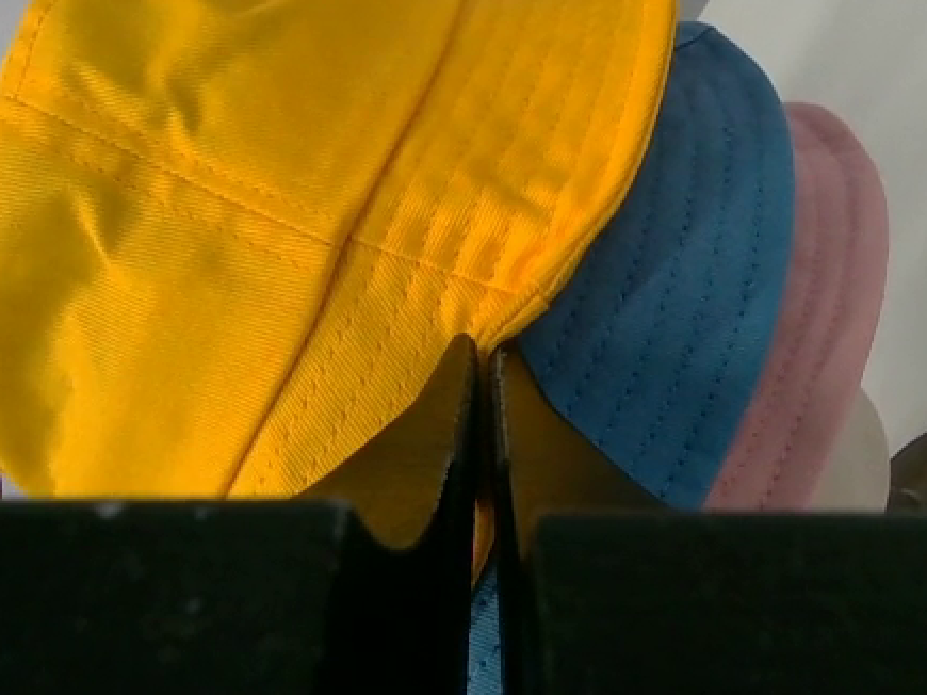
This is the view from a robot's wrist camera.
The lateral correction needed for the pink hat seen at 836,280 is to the right.
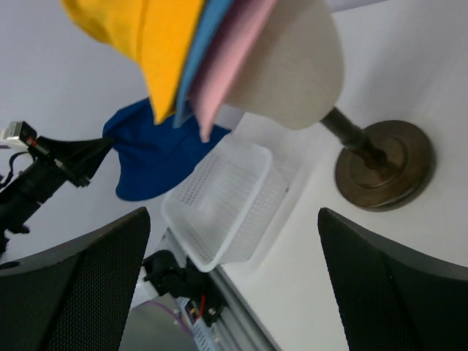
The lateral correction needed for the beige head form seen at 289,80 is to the right.
